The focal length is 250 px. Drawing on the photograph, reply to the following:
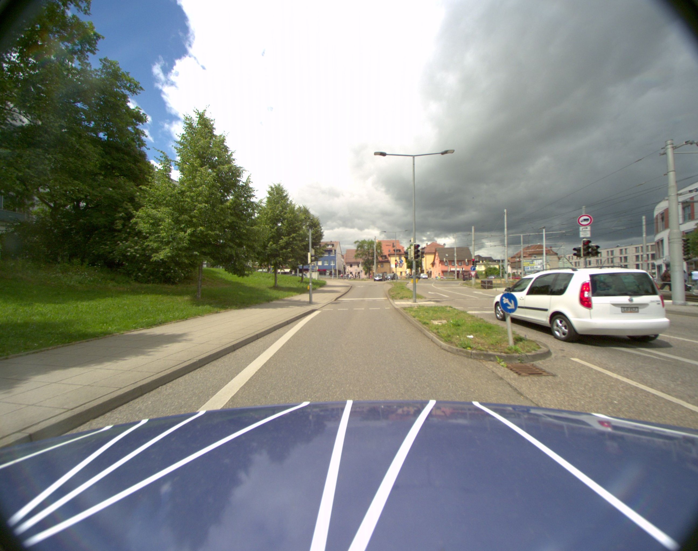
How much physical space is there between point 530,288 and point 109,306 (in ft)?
46.2

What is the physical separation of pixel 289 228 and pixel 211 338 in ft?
48.2

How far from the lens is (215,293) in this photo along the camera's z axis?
597 inches

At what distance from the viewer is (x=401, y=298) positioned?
1742cm

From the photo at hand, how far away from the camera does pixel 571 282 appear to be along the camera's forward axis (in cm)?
547

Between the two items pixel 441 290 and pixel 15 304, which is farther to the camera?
pixel 441 290

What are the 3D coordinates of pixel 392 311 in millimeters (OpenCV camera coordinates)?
(2057, 1649, 12030)

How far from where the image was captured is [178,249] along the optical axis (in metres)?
9.61

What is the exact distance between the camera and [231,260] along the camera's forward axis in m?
12.0

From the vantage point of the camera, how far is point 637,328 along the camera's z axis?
15.2ft

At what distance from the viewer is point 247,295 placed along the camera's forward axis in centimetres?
1577

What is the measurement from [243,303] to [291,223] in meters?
9.17

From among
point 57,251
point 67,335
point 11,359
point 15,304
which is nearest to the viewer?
point 11,359

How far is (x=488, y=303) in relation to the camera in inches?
580

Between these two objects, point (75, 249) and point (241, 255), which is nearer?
point (241, 255)

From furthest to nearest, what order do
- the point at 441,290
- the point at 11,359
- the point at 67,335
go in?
1. the point at 441,290
2. the point at 67,335
3. the point at 11,359

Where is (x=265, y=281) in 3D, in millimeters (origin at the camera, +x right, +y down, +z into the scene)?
(-9099, 339, 26125)

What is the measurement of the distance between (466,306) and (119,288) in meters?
18.3

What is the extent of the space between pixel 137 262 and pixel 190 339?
38.3ft

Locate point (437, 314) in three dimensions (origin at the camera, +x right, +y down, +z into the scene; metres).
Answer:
(3.46, 1.45, 9.72)

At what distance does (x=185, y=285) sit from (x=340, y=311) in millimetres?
11277

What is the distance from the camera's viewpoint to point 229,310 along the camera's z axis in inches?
425

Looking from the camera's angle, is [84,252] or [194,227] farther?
[84,252]
